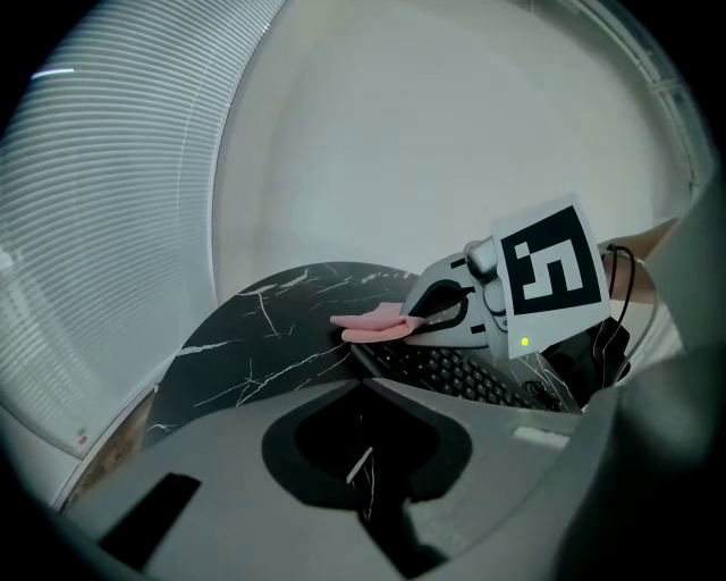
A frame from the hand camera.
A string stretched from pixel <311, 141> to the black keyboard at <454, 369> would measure 99.8 cm.
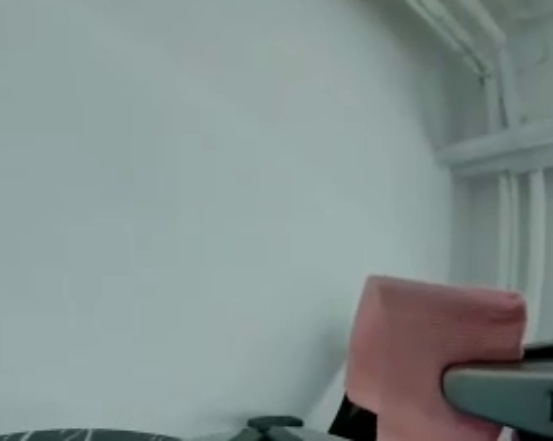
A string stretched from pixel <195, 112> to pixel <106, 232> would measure 52.0 cm.
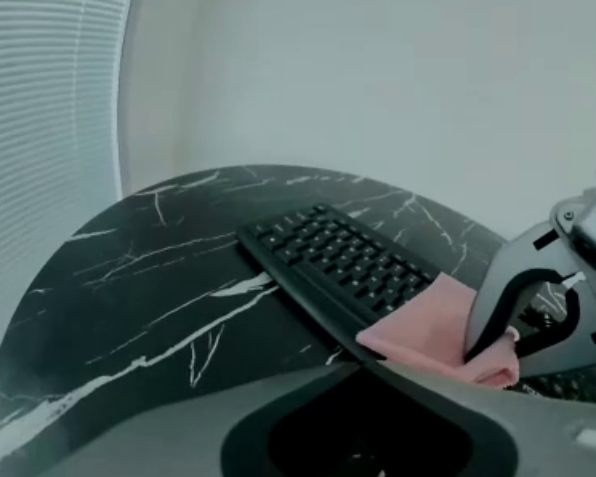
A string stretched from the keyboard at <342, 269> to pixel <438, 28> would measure 84.8 cm.
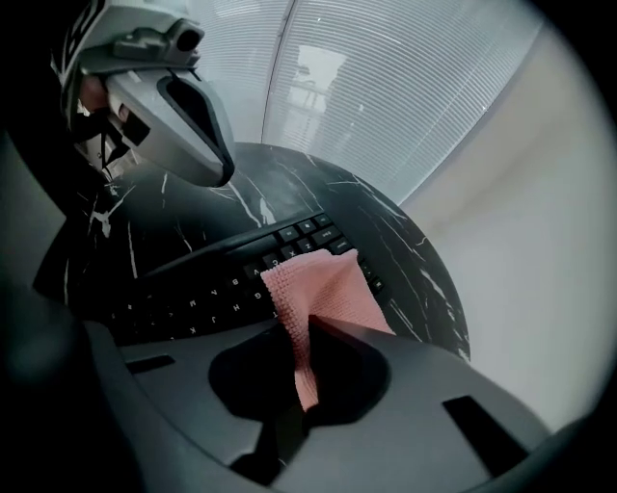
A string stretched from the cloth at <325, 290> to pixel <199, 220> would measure 16.0 cm.
